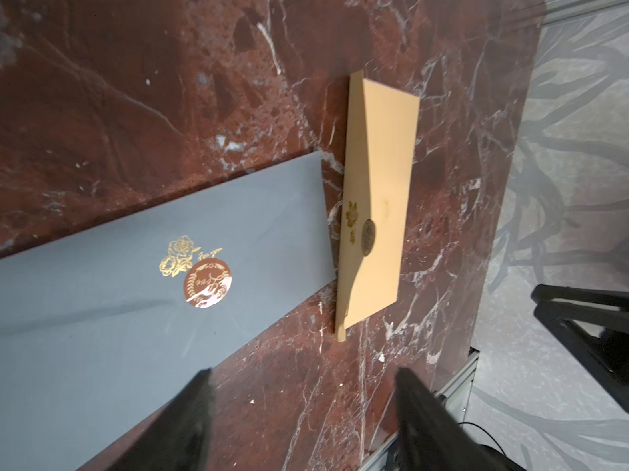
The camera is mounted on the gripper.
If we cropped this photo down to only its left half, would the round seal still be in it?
yes
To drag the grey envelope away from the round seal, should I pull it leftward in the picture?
yes
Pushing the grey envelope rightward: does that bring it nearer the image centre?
yes
